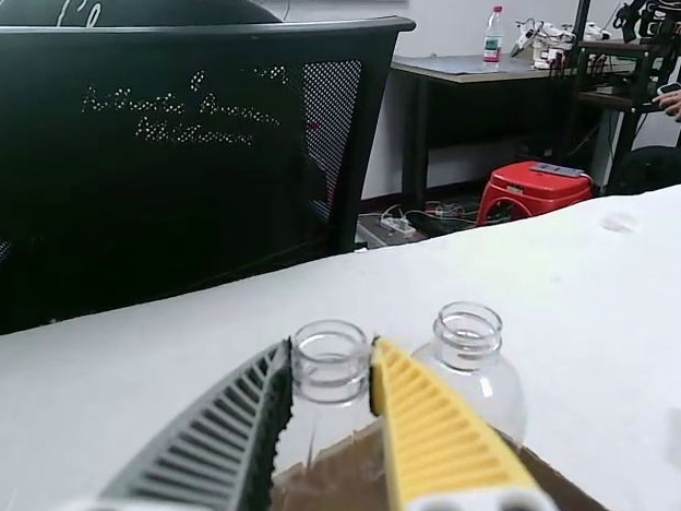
### Range to pixel <266, 218>? Report lengths in m. Number only.
0.505

### Range to pixel <512, 90>? Report lengths in m. Number only.
1.901

### Range to pixel <88, 226>? Report lengths in m. Number only.
0.442

